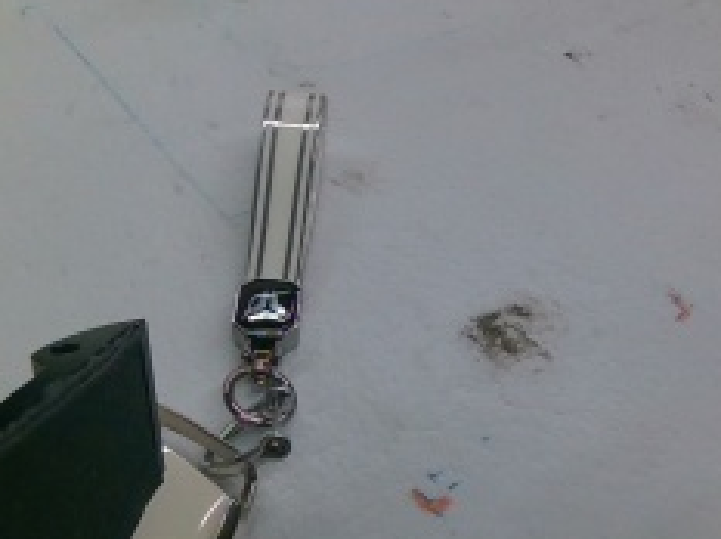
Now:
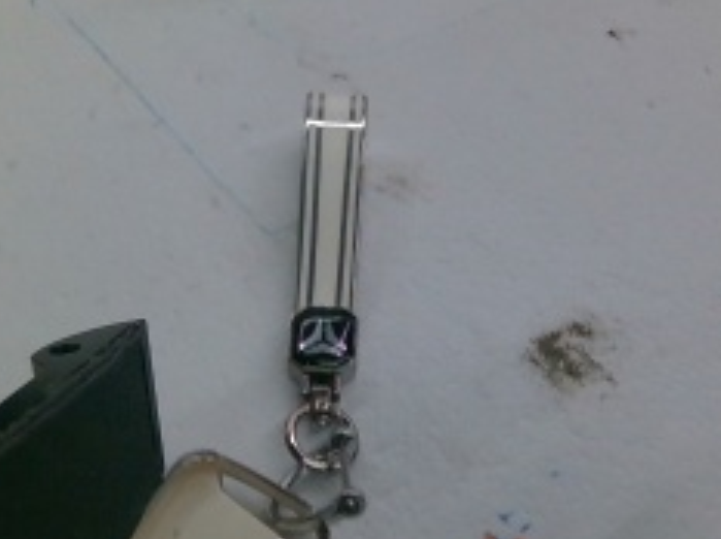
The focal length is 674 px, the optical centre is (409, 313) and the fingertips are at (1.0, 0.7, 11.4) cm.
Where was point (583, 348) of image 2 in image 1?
[520, 327]
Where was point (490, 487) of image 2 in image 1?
[421, 449]
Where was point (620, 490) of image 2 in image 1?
[548, 456]
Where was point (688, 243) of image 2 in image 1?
[629, 238]
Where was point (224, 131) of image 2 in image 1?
[192, 128]
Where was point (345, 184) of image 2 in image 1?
[296, 175]
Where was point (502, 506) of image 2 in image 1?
[432, 466]
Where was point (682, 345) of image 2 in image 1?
[617, 328]
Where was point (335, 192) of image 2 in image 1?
[287, 182]
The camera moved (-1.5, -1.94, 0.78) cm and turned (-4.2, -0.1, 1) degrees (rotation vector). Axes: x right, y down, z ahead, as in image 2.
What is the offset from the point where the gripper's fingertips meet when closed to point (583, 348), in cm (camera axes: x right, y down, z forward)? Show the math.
Match in image 1: (520, 327)
Lens distortion: small
Without the rotation = (520, 327) rotated by (4.2, 0.1, -1) degrees = (521, 276)
Parallax in y = 276 − 348 = -72 px
Pixels from centre = 276 − 313 = -37 px
Depth = (focal length × move down − pixels from centre × move ahead) / parallax = (674 × (-1.94) − (-37) × 0.78) / (-72) = (-1307.56 − (-28.86)) / (-72) = -1278.7 / (-72) = 17.8 cm
Right of the camera = (x − centre x) × depth / focal length = (583 − 409) × 17.8 / 674 = 4.6 cm
Down from the camera = (y − centre y) × depth / focal length = (348 − 313) × 17.8 / 674 = 0.9 cm
From the fingertips = (right, down, depth) − fingertips = (4.6, 0.9, 17.8) − (1.0, 0.7, 11.4) = (3.6, 0.2, 6.4) cm
Between the fingers? no
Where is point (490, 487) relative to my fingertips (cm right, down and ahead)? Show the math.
Match in image 1: (421, 449)
Lens distortion: small
Without the rotation = (421, 449) rotated by (4.2, 0.1, -1) degrees = (424, 398)
Parallax in y = 398 − 487 = -89 px
Pixels from centre = 398 − 313 = 85 px
Depth = (focal length × move down − pixels from centre × move ahead) / parallax = (674 × (-1.94) − 85 × 0.78) / (-89) = (-1307.56 − 66.3) / (-89) = -1373.86 / (-89) = 15.4 cm
Right of the camera = (x − centre x) × depth / focal length = (490 − 409) × 15.4 / 674 = 1.9 cm
Down from the camera = (y − centre y) × depth / focal length = (487 − 313) × 15.4 / 674 = 4.0 cm
From the fingertips = (right, down, depth) − fingertips = (1.9, 4.0, 15.4) − (1.0, 0.7, 11.4) = (0.9, 3.3, 4.0) cm
Between the fingers? no
